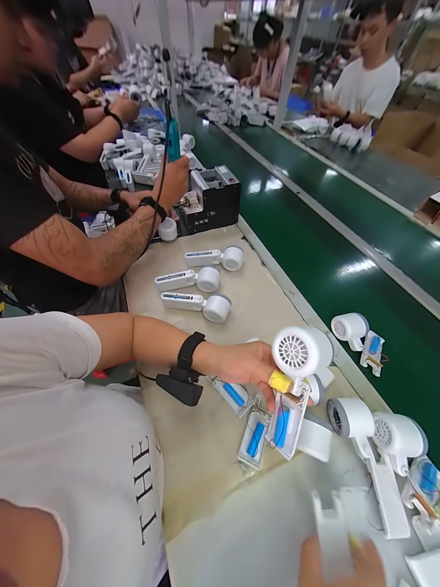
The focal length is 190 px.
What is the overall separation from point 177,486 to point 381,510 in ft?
1.015

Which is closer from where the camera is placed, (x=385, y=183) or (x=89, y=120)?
(x=89, y=120)

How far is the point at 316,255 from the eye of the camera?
0.803m

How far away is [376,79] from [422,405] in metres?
1.707

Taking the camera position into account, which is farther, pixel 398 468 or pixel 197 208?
pixel 197 208

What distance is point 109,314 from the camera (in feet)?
1.087

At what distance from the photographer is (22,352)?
0.181 meters

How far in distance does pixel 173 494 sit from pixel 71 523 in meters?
0.199

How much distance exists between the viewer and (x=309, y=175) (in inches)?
65.63

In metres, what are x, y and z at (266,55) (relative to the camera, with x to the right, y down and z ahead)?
(0.341, -1.730, 1.387)

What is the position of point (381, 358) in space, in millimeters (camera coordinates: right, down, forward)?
(350, 140, 412)

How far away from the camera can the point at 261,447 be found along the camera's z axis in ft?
1.082

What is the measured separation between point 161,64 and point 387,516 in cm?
245.1

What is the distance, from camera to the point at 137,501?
20.7cm

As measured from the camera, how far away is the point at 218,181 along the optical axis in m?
0.599

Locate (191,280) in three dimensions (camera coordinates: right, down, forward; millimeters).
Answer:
(-77, -36, 509)

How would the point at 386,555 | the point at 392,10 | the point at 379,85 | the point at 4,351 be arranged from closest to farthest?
1. the point at 4,351
2. the point at 386,555
3. the point at 392,10
4. the point at 379,85

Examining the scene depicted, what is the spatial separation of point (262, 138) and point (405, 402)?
1.614 meters

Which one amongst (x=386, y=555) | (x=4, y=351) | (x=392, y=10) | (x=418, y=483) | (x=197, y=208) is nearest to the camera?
(x=4, y=351)

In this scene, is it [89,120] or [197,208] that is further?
[89,120]

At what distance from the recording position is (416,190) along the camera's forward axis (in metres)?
1.131

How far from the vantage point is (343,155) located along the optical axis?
3.561 feet

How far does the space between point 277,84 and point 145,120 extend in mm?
1276
